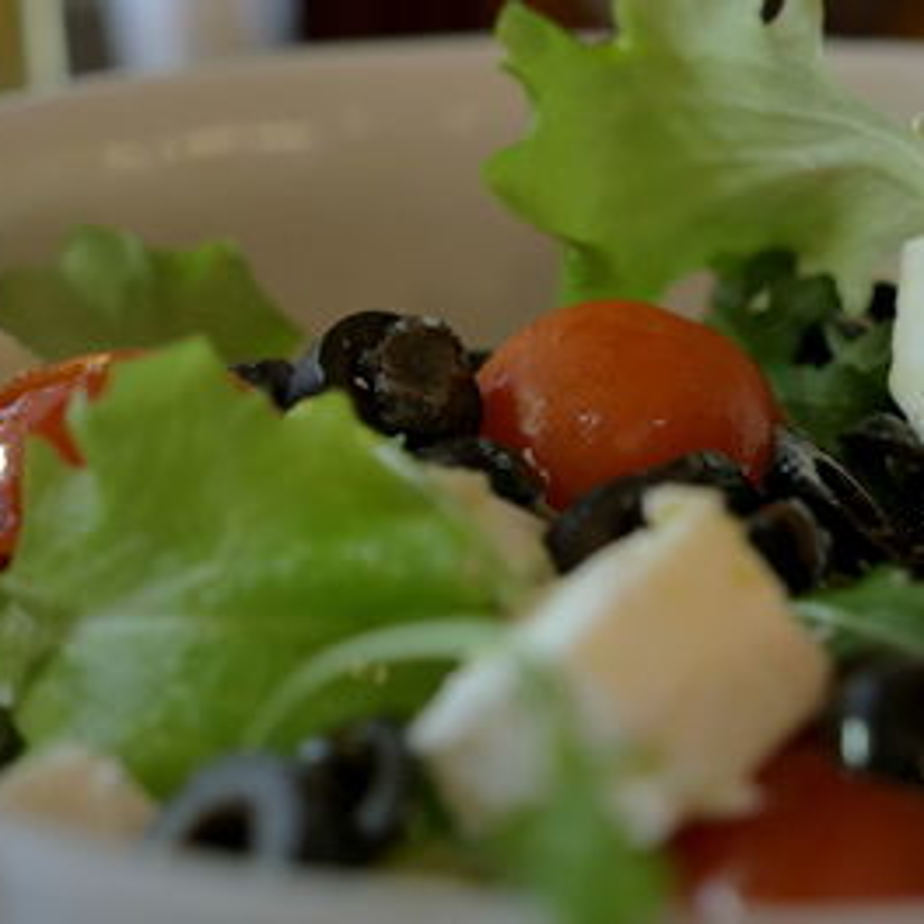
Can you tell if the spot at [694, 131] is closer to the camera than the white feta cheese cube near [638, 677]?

nope

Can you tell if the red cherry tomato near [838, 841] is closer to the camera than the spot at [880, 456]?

yep

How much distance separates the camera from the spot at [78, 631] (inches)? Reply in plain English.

The distance from the camera to the spot at [78, 631] is 11.4 in.

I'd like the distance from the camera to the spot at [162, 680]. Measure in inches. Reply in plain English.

From the lens, the spot at [162, 680] is about 11.1 in away.

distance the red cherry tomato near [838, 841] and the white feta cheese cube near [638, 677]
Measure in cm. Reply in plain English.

The direct distance between the red cherry tomato near [838, 841] and the white feta cheese cube near [638, 677] works out to 2.0 cm.

